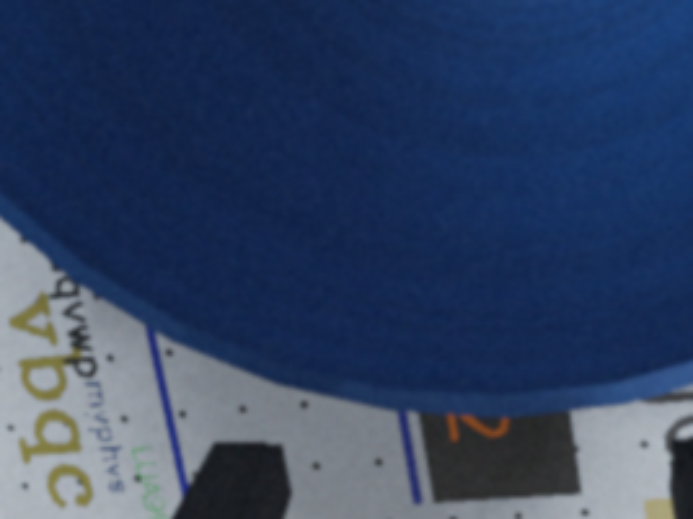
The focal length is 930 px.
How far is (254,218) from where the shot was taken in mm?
148

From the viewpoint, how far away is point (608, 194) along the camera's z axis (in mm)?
140

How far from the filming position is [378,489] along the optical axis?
194mm

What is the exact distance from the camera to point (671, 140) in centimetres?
13.8

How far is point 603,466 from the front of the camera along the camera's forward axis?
17.6 centimetres

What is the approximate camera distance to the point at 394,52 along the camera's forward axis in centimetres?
16.2

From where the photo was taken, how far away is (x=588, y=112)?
0.149m
